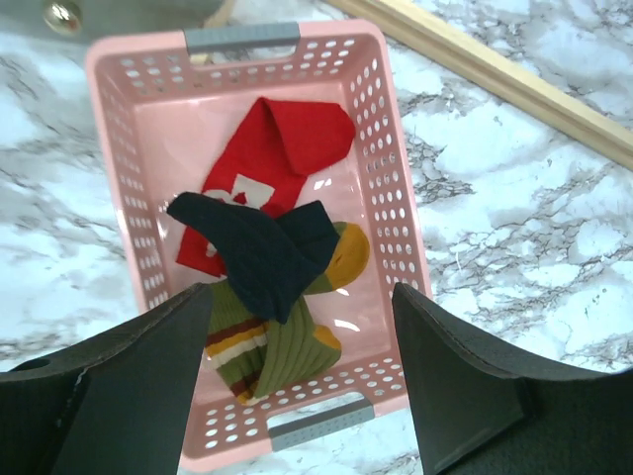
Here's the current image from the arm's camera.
Operator: How far would the fingers have to move in a straight line to touch the red sock near column 284, row 141, in m?
Robot: 0.200 metres
Operator: In the direction the gripper is pointing, how far off is the pink basket near column 168, row 113, in m?
Robot: 0.218 metres
Operator: Should the TCP slide left or right to align with the pink basket near column 168, row 113?
Robot: left
